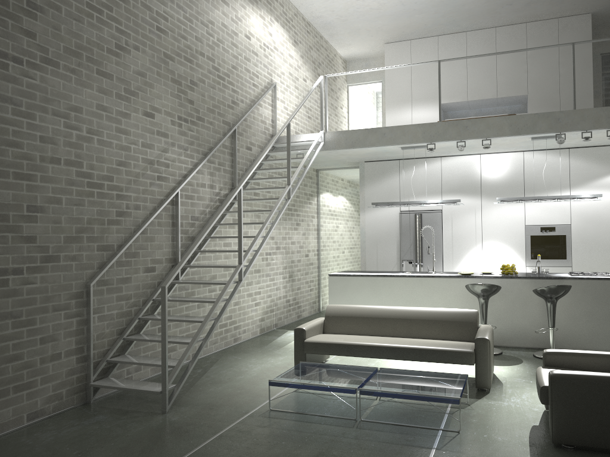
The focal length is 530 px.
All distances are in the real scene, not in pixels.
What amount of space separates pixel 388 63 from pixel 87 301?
9.24 m

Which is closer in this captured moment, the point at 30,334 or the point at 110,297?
the point at 30,334

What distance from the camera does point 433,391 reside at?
4353mm

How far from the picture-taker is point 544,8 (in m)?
10.3

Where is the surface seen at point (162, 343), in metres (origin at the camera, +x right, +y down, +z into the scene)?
(-1.27, 1.02, 4.69)

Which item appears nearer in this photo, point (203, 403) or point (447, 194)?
point (203, 403)

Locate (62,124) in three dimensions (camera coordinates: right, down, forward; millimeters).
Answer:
(-2209, -946, 4808)

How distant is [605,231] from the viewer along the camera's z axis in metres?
8.55

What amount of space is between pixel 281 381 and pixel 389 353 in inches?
53.0

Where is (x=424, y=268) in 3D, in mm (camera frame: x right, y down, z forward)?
(2161, 728, 9560)

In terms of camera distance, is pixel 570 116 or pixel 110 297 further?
pixel 570 116

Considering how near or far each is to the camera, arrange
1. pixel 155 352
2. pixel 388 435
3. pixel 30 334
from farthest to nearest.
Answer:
pixel 155 352, pixel 30 334, pixel 388 435

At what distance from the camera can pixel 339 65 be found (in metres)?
12.7

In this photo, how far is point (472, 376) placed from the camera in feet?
19.0

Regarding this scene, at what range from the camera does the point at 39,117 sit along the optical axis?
457 cm

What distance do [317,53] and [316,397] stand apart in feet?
26.9

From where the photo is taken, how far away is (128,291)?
5601mm

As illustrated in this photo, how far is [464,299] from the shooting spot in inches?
296

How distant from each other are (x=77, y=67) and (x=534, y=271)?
6553mm

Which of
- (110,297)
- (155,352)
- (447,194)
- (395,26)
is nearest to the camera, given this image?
(110,297)

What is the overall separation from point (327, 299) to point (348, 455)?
7244mm

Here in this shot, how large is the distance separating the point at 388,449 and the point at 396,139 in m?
5.47

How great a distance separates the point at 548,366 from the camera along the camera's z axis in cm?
453
